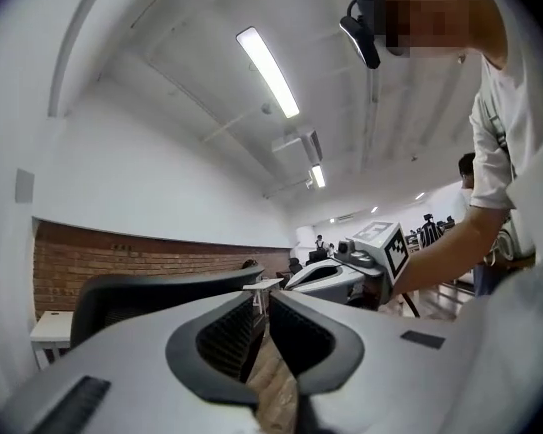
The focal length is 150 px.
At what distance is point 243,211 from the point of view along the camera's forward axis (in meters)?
3.149

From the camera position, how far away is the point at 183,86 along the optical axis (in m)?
1.430

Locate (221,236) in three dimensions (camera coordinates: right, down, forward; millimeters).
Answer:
(-818, 324, 2375)

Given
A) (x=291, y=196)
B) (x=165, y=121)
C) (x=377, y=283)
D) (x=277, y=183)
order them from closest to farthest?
(x=377, y=283) → (x=165, y=121) → (x=277, y=183) → (x=291, y=196)

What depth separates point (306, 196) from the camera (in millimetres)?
5482

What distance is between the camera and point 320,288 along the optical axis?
0.166m

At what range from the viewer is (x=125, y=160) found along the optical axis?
1.151 metres

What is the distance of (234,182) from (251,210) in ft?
2.542

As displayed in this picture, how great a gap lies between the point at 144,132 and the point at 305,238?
17.931 ft

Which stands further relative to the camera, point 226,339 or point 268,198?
point 268,198

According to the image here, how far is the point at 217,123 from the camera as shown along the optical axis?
2184 mm

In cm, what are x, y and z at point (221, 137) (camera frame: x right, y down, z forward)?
(-90.8, -147.3, 248.7)

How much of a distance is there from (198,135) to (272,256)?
340.2 cm

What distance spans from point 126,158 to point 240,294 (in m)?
1.999

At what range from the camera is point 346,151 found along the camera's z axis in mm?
3891

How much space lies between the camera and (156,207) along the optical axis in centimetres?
145.6

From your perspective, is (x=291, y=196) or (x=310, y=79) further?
(x=291, y=196)

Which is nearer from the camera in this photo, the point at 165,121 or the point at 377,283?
the point at 377,283

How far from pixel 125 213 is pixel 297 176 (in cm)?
404.5

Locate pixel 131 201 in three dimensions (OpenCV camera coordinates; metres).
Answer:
(-1.438, -0.158, 1.188)

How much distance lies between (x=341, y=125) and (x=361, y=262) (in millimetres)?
3851

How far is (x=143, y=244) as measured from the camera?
1292mm

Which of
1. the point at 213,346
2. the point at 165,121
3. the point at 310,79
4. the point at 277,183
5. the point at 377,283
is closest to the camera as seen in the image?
the point at 213,346
